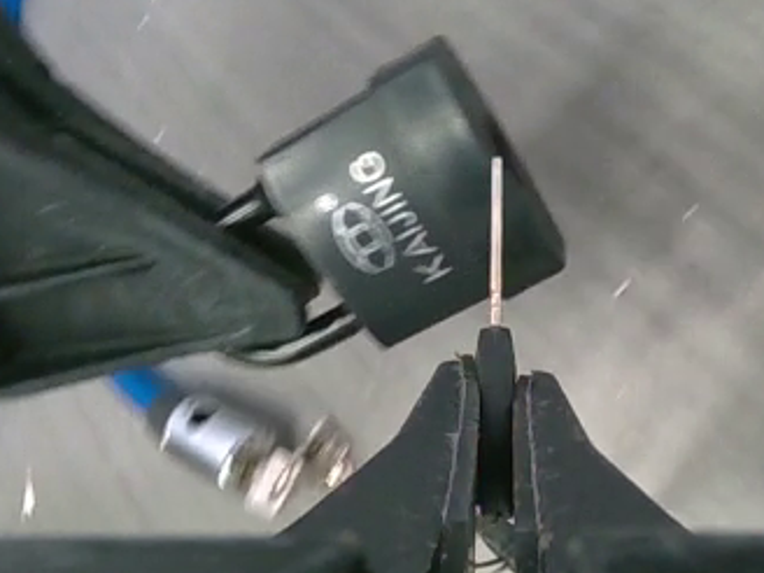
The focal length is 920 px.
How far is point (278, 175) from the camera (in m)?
0.191
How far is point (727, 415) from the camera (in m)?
0.221
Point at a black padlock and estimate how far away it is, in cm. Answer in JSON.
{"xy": [380, 192], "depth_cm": 18.8}
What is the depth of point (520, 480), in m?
0.104
